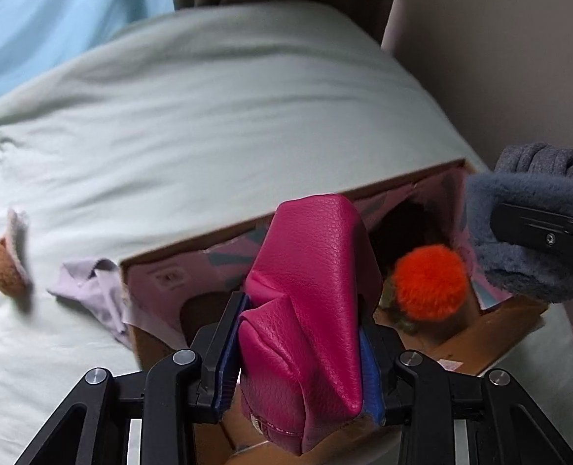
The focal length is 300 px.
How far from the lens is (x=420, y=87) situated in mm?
448

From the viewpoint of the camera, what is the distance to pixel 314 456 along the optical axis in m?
0.154

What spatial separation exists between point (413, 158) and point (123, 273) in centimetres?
36.3

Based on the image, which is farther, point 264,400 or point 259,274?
point 259,274

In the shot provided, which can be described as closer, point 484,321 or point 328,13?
point 484,321

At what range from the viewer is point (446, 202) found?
29.1cm

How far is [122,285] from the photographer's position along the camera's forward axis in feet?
0.608

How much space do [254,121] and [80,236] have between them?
266 millimetres

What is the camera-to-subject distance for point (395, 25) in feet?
2.000

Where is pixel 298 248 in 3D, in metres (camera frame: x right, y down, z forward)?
(0.004, 0.006, 0.114)

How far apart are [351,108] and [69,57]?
0.819 metres

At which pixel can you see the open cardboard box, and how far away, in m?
(486, 342), 0.201 m

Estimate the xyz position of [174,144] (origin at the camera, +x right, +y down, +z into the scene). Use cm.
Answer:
(-14.5, -11.2, 36.0)

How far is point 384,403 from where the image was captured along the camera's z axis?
0.064 m

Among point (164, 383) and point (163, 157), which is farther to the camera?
point (163, 157)

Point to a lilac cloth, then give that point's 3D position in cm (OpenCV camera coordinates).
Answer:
(91, 288), at (-19.8, 5.8, 26.0)

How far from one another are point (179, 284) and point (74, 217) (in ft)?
0.646

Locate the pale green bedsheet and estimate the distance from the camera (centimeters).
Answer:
(200,120), 37.9 centimeters

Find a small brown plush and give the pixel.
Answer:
(5, 263)

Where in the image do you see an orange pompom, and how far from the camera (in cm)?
(429, 283), 23.7 cm

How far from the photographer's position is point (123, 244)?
0.986ft

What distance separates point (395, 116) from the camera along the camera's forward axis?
40.7cm

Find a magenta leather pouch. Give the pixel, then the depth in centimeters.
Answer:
[313,298], 10.2 centimeters
